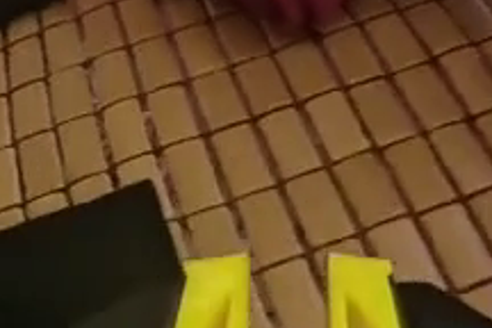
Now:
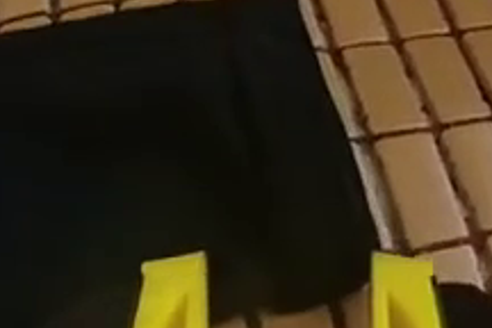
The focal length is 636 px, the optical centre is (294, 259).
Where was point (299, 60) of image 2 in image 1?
[160, 237]
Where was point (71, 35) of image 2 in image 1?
out of view
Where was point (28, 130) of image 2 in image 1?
out of view
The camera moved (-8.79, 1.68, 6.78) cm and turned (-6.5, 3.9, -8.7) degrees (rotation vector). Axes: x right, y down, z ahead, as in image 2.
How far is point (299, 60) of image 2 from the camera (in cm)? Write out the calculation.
In image 1: (160, 237)
Lens distortion: too large to triangulate
Estimated depth ≈ 23.5 cm
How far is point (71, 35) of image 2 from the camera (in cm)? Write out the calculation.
In image 1: out of view, so can't triangulate
Estimated depth ≈ 23.6 cm
